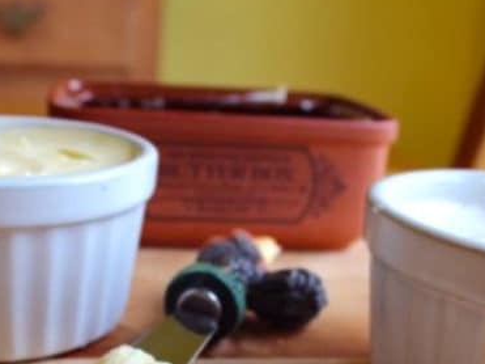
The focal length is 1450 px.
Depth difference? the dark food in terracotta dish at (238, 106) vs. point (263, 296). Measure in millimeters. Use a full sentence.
From the camera, the dark food in terracotta dish at (238, 106) is more distant than point (263, 296) by 87 mm.
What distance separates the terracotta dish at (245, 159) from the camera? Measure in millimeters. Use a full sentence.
The distance from the camera to the terracotta dish at (245, 159) is 488 mm.
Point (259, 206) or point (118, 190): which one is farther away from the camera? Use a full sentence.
Of point (259, 206) and point (118, 190), the more distant from the viewpoint is point (259, 206).
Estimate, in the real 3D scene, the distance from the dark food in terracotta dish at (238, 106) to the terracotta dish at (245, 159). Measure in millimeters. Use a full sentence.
distance from the dark food in terracotta dish at (238, 106) to the terracotta dish at (245, 159) is roughly 28 mm
